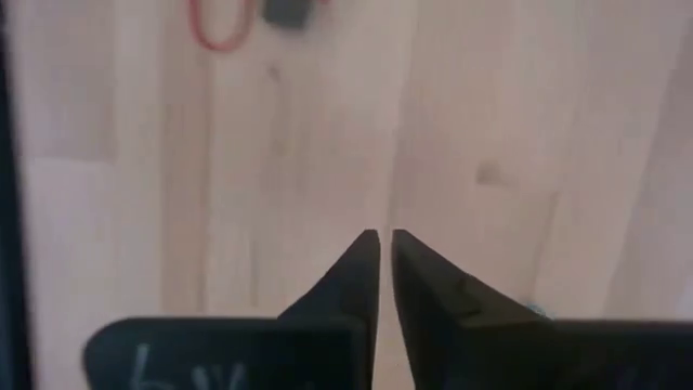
planar TCP move to the small black clip-like block @ (292, 20) (cm; use signs: + is right and up): (-4, +7)
forward reach from the jaw tips to the small black clip-like block @ (292, 20) (cm): 9
